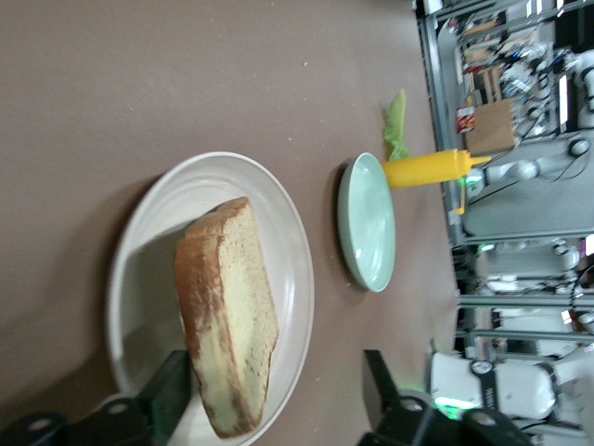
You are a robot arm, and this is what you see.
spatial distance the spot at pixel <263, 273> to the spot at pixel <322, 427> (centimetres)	23.0
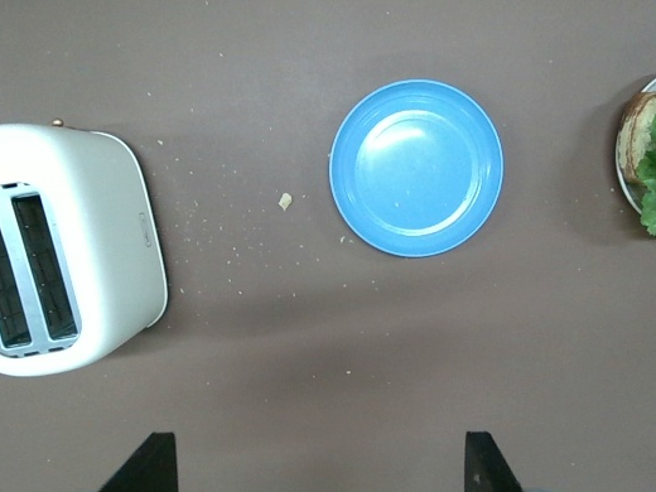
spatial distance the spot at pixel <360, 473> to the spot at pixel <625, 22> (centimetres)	63.8
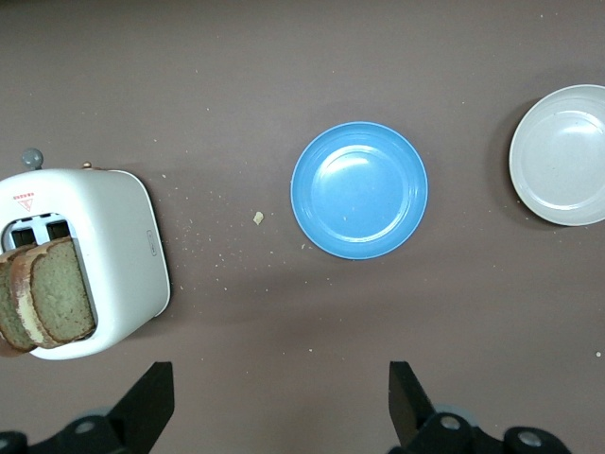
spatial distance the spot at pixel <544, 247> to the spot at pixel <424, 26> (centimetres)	37.6
